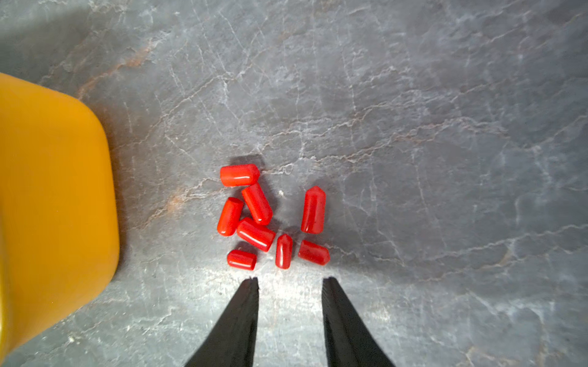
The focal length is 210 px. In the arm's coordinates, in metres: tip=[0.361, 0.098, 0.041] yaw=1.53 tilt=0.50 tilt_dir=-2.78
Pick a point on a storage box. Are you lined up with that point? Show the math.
Storage box: at (54, 191)
Where the gripper would land: (302, 265)
Gap right in the picture ≈ -0.130 m
Gap up in the picture ≈ 0.043 m
Picture right, in the arm's axes = (cos(yaw), sin(yaw)) = (cos(1.53), sin(1.53)) = (0.041, 0.999)
Picture up, in the arm's axes = (-sin(yaw), cos(yaw)) = (-0.999, 0.041)
Move = gap right × picture right + gap up × picture up = -0.130 × (0.041, 0.999) + 0.043 × (-0.999, 0.041) = (-0.048, -0.128) m
Target = tip + move = (0.361, 0.098) + (-0.048, -0.128) = (0.313, -0.030) m
Distance to move = √((-0.048)² + (-0.128)²) = 0.137 m
Lined up (within 0.02 m)? 0.137 ≥ 0.02, so no
